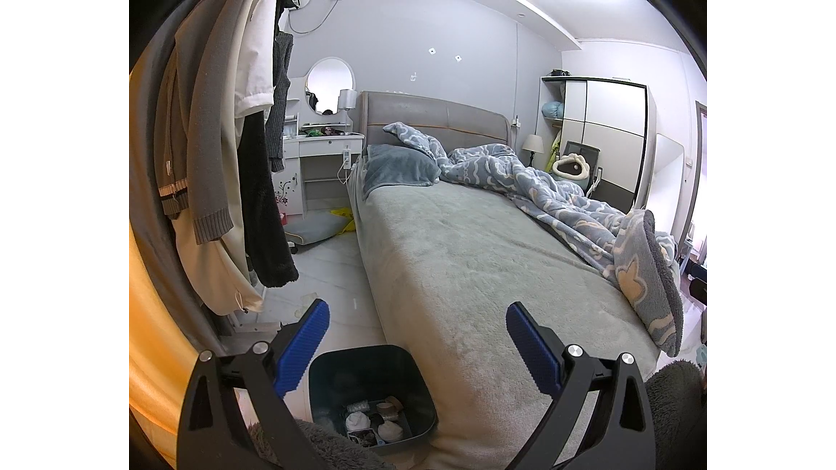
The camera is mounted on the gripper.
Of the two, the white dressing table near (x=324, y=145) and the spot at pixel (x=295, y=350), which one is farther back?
white dressing table near (x=324, y=145)
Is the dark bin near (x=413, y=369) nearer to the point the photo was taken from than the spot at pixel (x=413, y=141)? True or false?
True
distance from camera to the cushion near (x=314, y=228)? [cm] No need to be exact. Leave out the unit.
131
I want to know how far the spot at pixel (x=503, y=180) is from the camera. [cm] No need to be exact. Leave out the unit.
104
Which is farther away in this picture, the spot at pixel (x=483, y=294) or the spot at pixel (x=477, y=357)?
spot at pixel (x=483, y=294)
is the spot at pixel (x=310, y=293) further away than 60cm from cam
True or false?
True
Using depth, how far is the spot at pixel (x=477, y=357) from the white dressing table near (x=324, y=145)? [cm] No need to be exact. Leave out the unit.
160
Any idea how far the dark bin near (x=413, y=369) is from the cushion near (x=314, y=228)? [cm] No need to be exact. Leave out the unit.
117
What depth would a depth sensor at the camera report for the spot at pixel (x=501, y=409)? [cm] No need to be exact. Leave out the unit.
20
